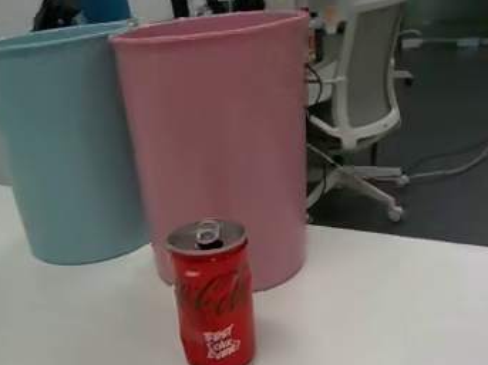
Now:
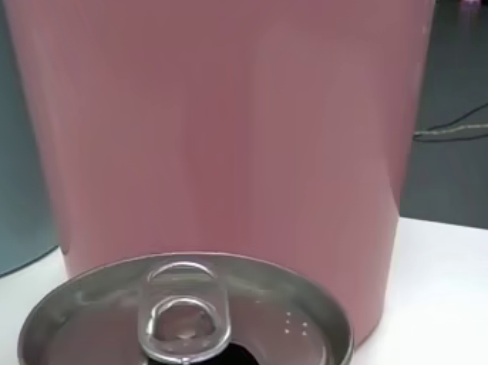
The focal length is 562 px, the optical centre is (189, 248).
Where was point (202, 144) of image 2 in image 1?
[205, 190]
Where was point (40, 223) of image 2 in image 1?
[138, 230]
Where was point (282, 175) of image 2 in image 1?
[235, 201]
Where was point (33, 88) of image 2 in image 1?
[143, 169]
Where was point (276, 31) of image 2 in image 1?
[227, 152]
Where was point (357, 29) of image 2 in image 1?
[257, 149]
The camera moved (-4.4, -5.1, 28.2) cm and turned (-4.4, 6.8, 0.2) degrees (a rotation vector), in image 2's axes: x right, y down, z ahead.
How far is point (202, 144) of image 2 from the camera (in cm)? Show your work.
Match in image 1: (205, 190)
Lens distortion: small
With the camera's turn undone = (205, 190) rotated by (4.4, -6.8, -0.2) degrees = (138, 146)
Shift in x = 138 - 202 = -64 px
Pixels from centre = 138 - 189 = -51 px
Depth = (focal length · move right - pixels from centre · move ahead) / shift = (562 · (-4.4) - (-51) · 28.2) / (-64) = (-2472.8 - (-1438.2)) / (-64) = -1034.6 / (-64) = 16.2 cm
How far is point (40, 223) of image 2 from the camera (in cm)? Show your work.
Match in image 1: (138, 230)
Lens distortion: small
With the camera's turn undone = (138, 230) rotated by (4.4, -6.8, -0.2) degrees = (69, 186)
Shift in y = 186 - 223 = -37 px
Pixels from centre = 186 - 248 = -62 px
Depth = (focal length · move down - pixels from centre · move ahead) / shift = (562 · (-5.1) - (-62) · 28.2) / (-37) = (-2866.2 - (-1748.4)) / (-37) = -1117.8 / (-37) = 30.2 cm
